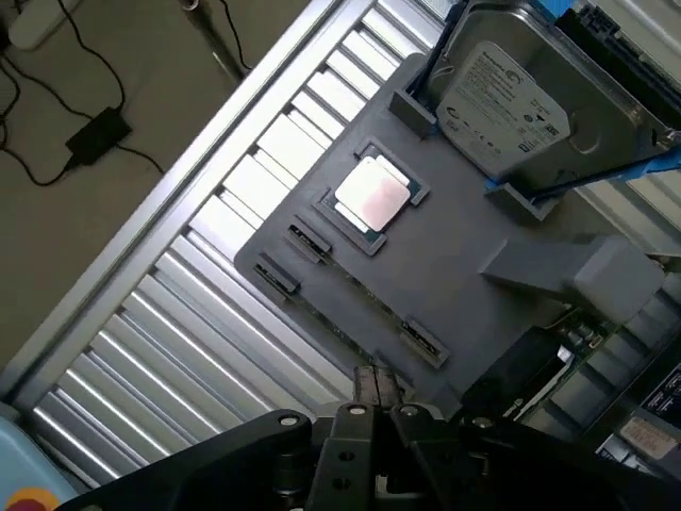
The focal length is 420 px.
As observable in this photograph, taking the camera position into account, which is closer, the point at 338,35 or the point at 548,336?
the point at 548,336

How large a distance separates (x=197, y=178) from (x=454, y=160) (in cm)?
19.5

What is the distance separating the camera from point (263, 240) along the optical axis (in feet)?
1.020

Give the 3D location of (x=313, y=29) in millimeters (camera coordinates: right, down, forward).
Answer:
(-20, -174, 313)

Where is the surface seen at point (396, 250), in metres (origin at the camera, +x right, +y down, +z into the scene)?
(0.041, -0.007, 0.307)

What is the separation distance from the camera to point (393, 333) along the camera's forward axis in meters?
0.309

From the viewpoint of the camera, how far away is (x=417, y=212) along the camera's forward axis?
30.6cm

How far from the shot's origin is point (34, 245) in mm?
1216

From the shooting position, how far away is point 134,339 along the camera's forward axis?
324 mm

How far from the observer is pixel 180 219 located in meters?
0.320

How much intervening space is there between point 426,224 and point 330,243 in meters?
0.071

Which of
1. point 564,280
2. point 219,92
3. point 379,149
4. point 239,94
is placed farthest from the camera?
point 219,92

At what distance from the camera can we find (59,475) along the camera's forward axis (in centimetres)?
29.2

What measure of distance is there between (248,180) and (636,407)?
326 mm

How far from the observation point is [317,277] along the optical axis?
309 millimetres

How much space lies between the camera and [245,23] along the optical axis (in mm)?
1184

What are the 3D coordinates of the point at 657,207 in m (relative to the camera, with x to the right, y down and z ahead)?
(0.237, -0.040, 0.309)

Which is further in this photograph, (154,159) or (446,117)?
(154,159)

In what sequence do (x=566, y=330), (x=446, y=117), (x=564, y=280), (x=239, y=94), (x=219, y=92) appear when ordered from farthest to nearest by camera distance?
(x=219, y=92) → (x=239, y=94) → (x=446, y=117) → (x=566, y=330) → (x=564, y=280)

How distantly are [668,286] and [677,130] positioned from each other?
208 millimetres

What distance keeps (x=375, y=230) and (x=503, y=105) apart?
0.382ft

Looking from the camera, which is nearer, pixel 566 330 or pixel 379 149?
pixel 566 330

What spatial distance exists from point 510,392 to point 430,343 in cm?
6.6
